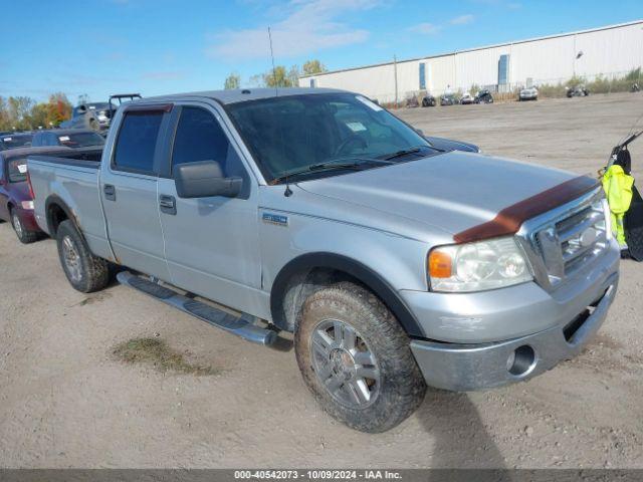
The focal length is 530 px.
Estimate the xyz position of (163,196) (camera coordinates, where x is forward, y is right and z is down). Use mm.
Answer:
(4016, -1192, -337)

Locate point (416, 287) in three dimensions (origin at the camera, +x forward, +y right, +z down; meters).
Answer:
(2.57, 0.46, 0.22)

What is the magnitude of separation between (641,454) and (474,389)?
966mm

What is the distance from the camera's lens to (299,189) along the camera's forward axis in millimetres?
3150

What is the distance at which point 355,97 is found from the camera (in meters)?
4.51

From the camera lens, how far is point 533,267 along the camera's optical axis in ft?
8.39

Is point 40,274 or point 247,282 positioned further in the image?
point 40,274

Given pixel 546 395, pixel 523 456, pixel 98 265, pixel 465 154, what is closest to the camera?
pixel 523 456

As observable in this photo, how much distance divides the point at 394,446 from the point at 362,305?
0.86 metres

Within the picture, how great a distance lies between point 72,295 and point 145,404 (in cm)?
285

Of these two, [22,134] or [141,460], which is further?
[22,134]

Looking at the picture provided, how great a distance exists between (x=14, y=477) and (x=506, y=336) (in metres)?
2.77

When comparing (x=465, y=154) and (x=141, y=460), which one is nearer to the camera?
(x=141, y=460)

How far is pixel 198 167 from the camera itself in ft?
10.4

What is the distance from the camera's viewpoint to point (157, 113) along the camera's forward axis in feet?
14.2

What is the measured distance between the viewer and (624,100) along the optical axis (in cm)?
3831

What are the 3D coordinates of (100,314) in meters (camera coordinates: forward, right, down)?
(5.27, -2.18, 0.73)

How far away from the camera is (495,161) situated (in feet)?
12.0

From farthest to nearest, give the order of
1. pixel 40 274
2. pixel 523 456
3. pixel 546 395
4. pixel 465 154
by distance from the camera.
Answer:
1. pixel 40 274
2. pixel 465 154
3. pixel 546 395
4. pixel 523 456

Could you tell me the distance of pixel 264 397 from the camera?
3.59m

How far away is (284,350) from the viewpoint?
419 cm

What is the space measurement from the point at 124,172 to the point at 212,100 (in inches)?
47.5

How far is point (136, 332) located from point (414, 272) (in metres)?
3.13
